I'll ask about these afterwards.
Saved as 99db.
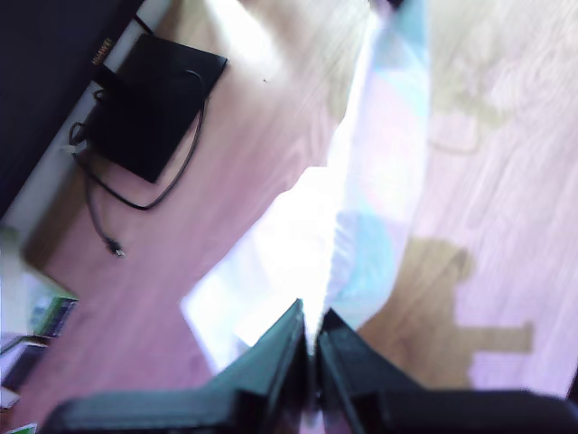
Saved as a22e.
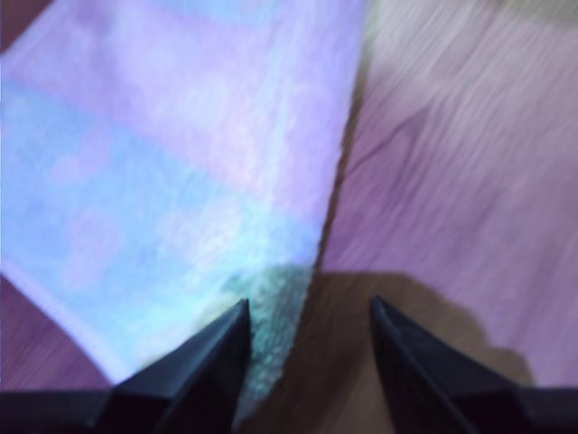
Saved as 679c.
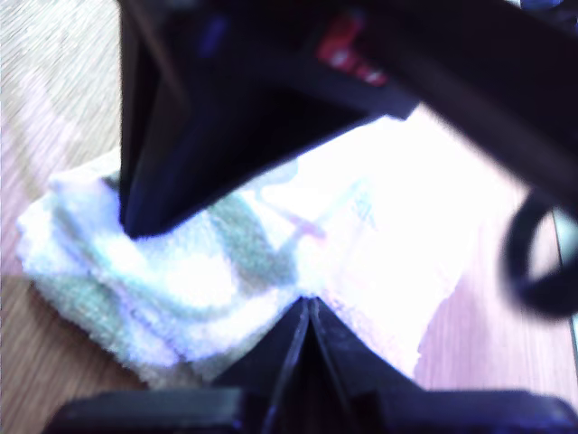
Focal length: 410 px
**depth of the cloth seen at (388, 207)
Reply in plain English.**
Depth: 17.1cm.

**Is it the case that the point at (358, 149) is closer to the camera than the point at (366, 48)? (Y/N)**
N

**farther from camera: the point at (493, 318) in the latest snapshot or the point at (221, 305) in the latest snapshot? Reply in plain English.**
My answer is the point at (493, 318) in the latest snapshot.

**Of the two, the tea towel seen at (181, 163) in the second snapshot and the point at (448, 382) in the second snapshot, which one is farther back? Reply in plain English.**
Farther: the tea towel seen at (181, 163) in the second snapshot

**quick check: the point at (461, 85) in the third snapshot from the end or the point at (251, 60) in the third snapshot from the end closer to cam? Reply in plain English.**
The point at (461, 85) in the third snapshot from the end.

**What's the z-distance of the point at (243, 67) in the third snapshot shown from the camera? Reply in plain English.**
The depth is 6.9cm.

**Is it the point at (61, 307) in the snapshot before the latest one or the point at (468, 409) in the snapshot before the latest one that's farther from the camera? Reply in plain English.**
The point at (61, 307) in the snapshot before the latest one is further.

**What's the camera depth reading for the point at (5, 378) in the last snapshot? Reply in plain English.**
Roughly 10.2cm from the viewpoint.

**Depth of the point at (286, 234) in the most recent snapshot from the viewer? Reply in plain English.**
That's 14.0cm.

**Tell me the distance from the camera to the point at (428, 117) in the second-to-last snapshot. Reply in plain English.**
That's 16.8cm.

